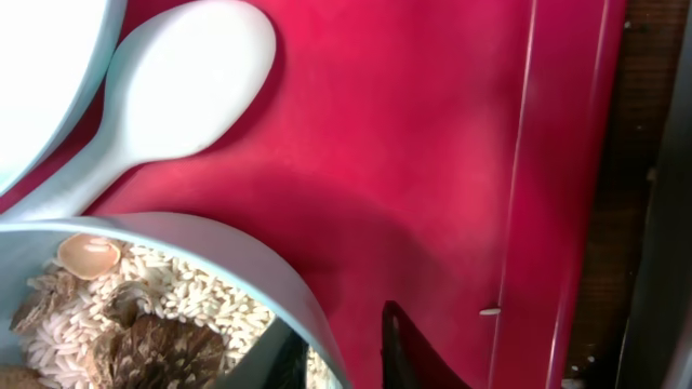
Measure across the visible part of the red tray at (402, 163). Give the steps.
Actual span ≈ 14.1 cm
Edges: (106, 193), (591, 193)
Span in the image = 591 - 106 = 485 px
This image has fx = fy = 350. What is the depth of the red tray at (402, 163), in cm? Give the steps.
Distance = focal length · actual span / span in the image = 350 · 14.1 / 485 = 10.2 cm
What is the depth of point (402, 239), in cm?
11.1
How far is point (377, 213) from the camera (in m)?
0.109
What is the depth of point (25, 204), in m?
0.097
